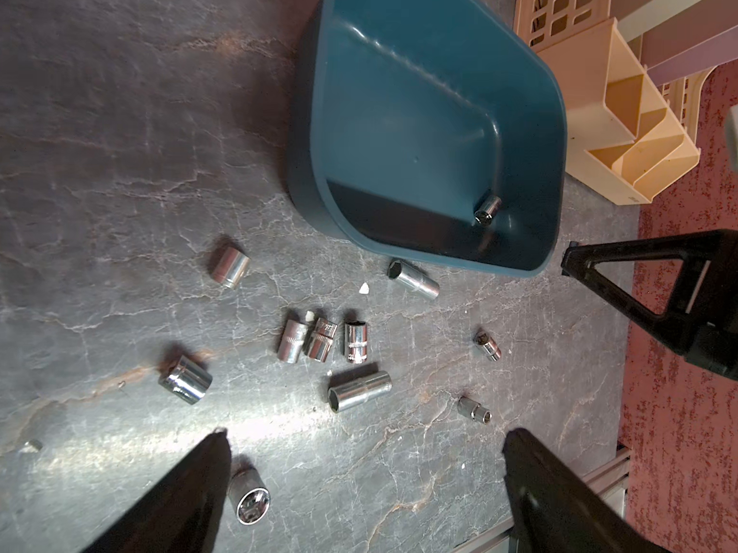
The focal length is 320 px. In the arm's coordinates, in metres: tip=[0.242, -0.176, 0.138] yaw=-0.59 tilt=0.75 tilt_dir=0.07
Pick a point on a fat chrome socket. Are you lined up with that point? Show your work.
Fat chrome socket: pixel (320, 342)
Going straight down, the gripper lands at: (243, 344)
Offset right in the image ≈ 0.045 m
Offset up in the image ≈ -0.003 m
Image right, in the arm's axes = (cos(yaw), sin(yaw)) = (cos(-0.59), sin(-0.59)) = (0.831, -0.556)
Image up, in the arm's axes = (-sin(yaw), cos(yaw)) = (0.556, 0.831)
Move = offset right × image right + offset up × image up = 0.045 × (0.831, -0.556) + (-0.003) × (0.556, 0.831) = (0.036, -0.028) m
New position = tip + move = (0.242, -0.176) + (0.036, -0.028) = (0.278, -0.204) m
Distance to move = √(0.036² + (-0.028)²) = 0.046 m
Lined up (within 0.02 m)? 0.046 ≥ 0.02, so no
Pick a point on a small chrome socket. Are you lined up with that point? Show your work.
Small chrome socket: pixel (471, 408)
Going straight down, the gripper lands at: (243, 344)
Offset right in the image ≈ 0.207 m
Offset up in the image ≈ -0.089 m
Image right, in the arm's axes = (cos(yaw), sin(yaw)) = (cos(-0.59), sin(-0.59)) = (0.831, -0.556)
Image up, in the arm's axes = (-sin(yaw), cos(yaw)) = (0.556, 0.831)
Move = offset right × image right + offset up × image up = 0.207 × (0.831, -0.556) + (-0.089) × (0.556, 0.831) = (0.123, -0.189) m
New position = tip + move = (0.242, -0.176) + (0.123, -0.189) = (0.365, -0.365) m
Distance to move = √(0.123² + (-0.189)²) = 0.225 m
Lined up (within 0.02 m)? 0.225 ≥ 0.02, so no
